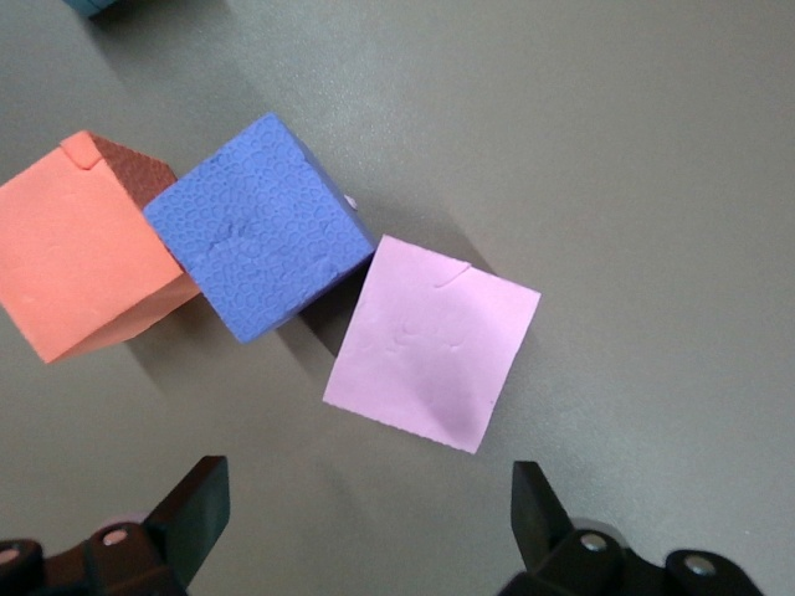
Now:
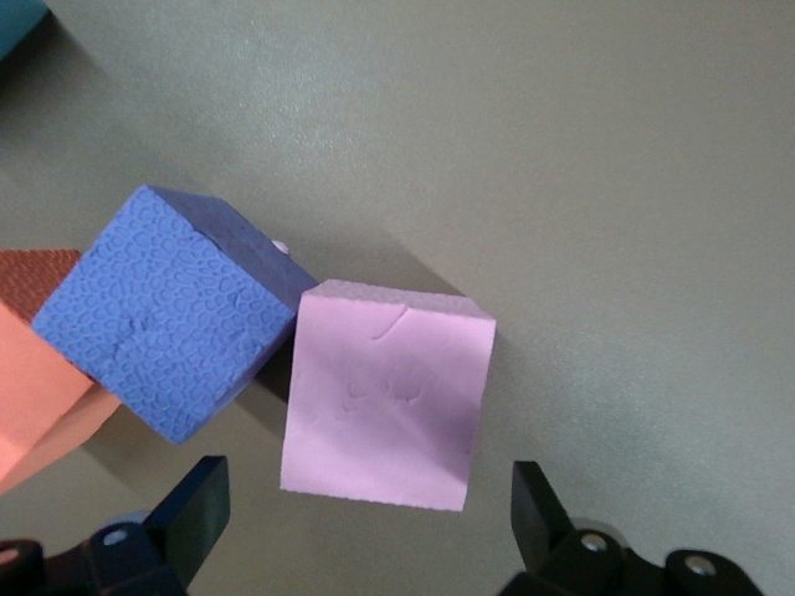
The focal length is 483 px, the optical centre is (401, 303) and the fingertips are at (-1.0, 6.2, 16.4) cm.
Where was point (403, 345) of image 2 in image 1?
[458, 298]
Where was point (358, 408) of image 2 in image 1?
[408, 344]
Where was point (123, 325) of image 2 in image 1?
[223, 228]
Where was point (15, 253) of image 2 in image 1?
[128, 150]
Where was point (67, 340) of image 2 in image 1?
[171, 230]
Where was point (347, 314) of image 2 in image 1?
[417, 260]
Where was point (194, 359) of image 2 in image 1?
[276, 271]
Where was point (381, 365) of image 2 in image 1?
[436, 311]
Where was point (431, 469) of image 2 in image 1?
[457, 411]
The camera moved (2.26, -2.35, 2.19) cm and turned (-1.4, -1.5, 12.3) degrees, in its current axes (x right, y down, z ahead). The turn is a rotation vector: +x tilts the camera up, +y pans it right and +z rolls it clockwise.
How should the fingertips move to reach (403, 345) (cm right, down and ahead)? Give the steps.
Match in image 1: (458, 298)
Lens distortion: small
Corrected for the turn = (458, 298) rotated by (1.4, 1.5, -12.3) degrees = (467, 273)
Parallax in y = 273 - 345 = -72 px
Pixels from centre = 273 - 303 = -30 px
Depth = (focal length * move down - pixels from centre * move ahead) / parallax = (483 * (-2.35) - (-30) * 2.19) / (-72) = (-1135.05 - (-65.7)) / (-72) = -1069.35 / (-72) = 14.9 cm
Right of the camera = (x - centre x) * depth / focal length = (403 - 401) * 14.9 / 483 = 0.1 cm
Down from the camera = (y - centre y) * depth / focal length = (345 - 303) * 14.9 / 483 = 1.3 cm
Offset = (right, down, depth) - fingertips = (0.1, 1.3, 14.9) - (-1.0, 6.2, 16.4) = (1.1, -4.9, -1.5) cm
Between the fingers? no
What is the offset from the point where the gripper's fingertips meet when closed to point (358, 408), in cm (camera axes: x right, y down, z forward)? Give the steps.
Match in image 1: (408, 344)
Lens distortion: small
Corrected for the turn = (408, 344) rotated by (1.4, 1.5, -12.3) degrees = (428, 328)
Parallax in y = 328 - 408 = -80 px
Pixels from centre = 328 - 303 = 25 px
Depth = (focal length * move down - pixels from centre * move ahead) / parallax = (483 * (-2.35) - 25 * 2.19) / (-80) = (-1135.05 - 54.75) / (-80) = -1189.8 / (-80) = 14.9 cm
Right of the camera = (x - centre x) * depth / focal length = (358 - 401) * 14.9 / 483 = -1.3 cm
Down from the camera = (y - centre y) * depth / focal length = (408 - 303) * 14.9 / 483 = 3.2 cm
Offset = (right, down, depth) - fingertips = (-1.3, 3.2, 14.9) - (-1.0, 6.2, 16.4) = (-0.3, -3.0, -1.5) cm
Between the fingers? no
